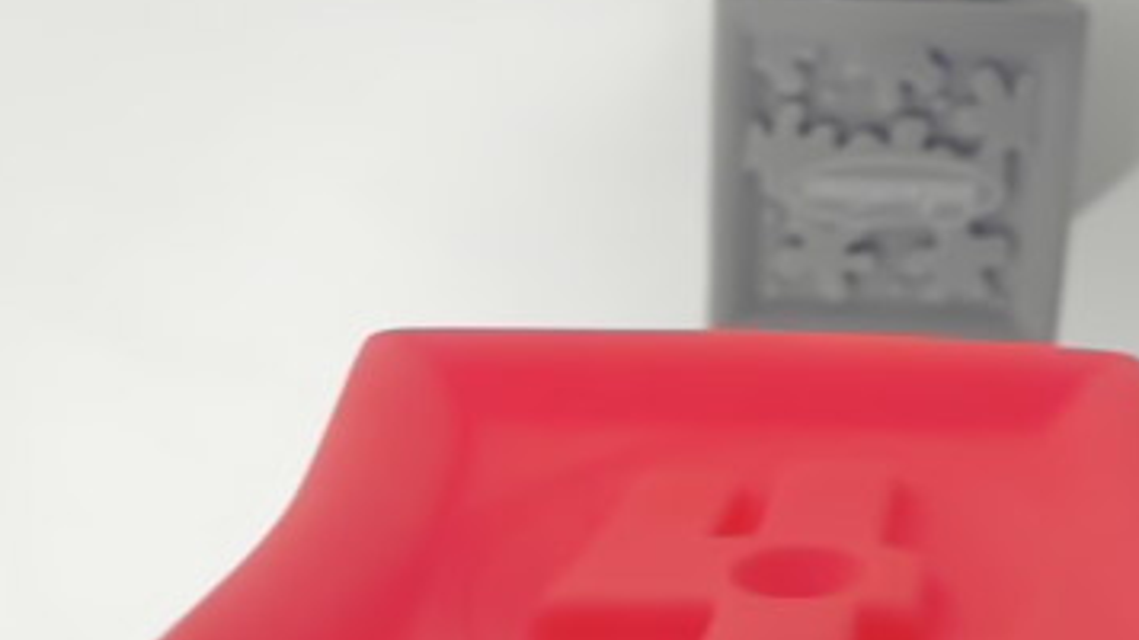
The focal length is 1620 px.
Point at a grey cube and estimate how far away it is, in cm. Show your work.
Pixel: (897, 110)
Endpoints: (715, 144), (1073, 159)
Apparent size = √((1073 - 715)² + (159 - 144)²) = 358 px
True size ≈ 5.4 cm
Distance = focal length × true size / apparent size = 1620 × 5.4 / 358 = 24.4 cm
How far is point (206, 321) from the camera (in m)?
0.305
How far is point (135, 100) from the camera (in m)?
0.294
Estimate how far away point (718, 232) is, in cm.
24.7
